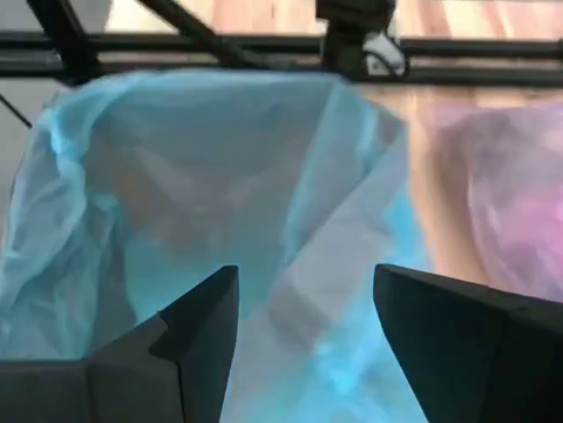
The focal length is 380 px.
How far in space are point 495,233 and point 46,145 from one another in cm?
37.8

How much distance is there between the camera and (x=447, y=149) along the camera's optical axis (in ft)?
1.519

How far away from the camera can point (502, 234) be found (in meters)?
0.367

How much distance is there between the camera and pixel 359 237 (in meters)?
0.164

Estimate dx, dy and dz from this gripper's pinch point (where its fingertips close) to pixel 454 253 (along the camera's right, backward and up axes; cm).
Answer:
(19.2, -33.4, -2.9)

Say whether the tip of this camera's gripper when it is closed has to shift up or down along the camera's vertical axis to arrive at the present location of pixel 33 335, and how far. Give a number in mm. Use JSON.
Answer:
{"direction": "down", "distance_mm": 40}

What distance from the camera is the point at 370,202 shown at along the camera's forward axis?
0.173m

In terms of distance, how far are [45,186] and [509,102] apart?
1.902 ft

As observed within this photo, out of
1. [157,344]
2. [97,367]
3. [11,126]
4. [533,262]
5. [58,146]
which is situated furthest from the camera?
[11,126]

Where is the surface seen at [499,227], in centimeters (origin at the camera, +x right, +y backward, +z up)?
(20.9, -37.0, -1.5)

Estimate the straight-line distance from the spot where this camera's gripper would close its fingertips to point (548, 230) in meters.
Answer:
0.334

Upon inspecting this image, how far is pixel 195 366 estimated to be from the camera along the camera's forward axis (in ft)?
0.230

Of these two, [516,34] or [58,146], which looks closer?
[58,146]

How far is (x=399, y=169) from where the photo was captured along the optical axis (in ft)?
0.599

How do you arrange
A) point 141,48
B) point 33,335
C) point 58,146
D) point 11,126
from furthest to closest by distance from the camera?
1. point 11,126
2. point 141,48
3. point 58,146
4. point 33,335

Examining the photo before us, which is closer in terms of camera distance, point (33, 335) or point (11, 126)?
point (33, 335)

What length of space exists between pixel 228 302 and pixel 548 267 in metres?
0.363

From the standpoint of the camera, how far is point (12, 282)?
172 mm

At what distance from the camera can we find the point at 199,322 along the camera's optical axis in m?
0.073

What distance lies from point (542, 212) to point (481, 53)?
1.027 feet

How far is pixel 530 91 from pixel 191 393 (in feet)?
2.105

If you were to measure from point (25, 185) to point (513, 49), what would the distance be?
0.637 meters

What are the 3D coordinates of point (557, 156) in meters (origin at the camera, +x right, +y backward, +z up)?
(0.265, -0.370, 0.052)

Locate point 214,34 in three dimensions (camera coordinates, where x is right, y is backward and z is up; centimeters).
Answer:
(-8.6, -47.8, 22.3)

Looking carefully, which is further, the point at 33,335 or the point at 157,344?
the point at 33,335

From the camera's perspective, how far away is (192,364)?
6.9 centimetres

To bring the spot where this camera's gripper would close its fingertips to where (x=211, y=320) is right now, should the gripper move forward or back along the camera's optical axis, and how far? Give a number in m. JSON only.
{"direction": "back", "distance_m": 0.031}
